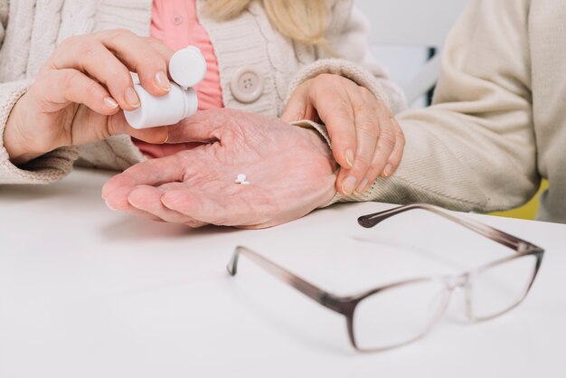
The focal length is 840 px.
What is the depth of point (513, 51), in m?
0.844
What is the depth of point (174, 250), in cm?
60.1
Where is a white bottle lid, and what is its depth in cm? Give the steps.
Position in the image: (187, 67)
Opposite edges: (183, 88), (192, 46)
Size in the image = √((192 - 183)² + (88 - 46)²) = 43 px
Actual size ≈ 3.1 cm
Distance = focal length × actual size / size in the image = 840 × 3.1 / 43 = 60.6 cm
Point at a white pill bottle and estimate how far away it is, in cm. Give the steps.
Position in the image: (177, 95)
Opposite edges: (139, 127), (202, 56)
Size in the image = √((202 - 139)² + (127 - 56)²) = 95 px
Actual size ≈ 7.0 cm
Distance = focal length × actual size / size in the image = 840 × 7.0 / 95 = 61.9 cm
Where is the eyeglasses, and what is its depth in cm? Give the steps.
Position in the image: (424, 293)
Opposite edges: (231, 274), (535, 274)
Size in the image = 535 - 231 = 304 px
Actual size ≈ 18.8 cm
Distance = focal length × actual size / size in the image = 840 × 18.8 / 304 = 51.9 cm
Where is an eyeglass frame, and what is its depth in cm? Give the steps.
Position in the image: (448, 279)
Opposite edges: (231, 274), (543, 252)
Size in the image = √((543 - 231)² + (274 - 252)²) = 313 px
Actual size ≈ 19.1 cm
Distance = focal length × actual size / size in the image = 840 × 19.1 / 313 = 51.3 cm
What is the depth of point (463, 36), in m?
0.909
